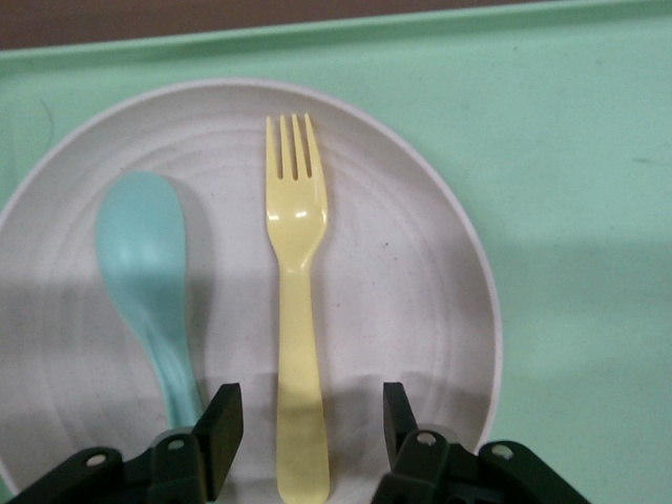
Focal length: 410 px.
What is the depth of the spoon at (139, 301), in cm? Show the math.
Physical span ≈ 2.7 cm
Edges: (114, 304), (185, 297)
Span in the image = √((185 - 114)² + (304 - 297)²) = 71 px
Distance = focal length · physical span / span in the image = 410 · 2.7 / 71 = 15.6 cm
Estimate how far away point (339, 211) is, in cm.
17.2
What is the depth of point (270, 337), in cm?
17.5
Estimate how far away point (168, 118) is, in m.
0.16
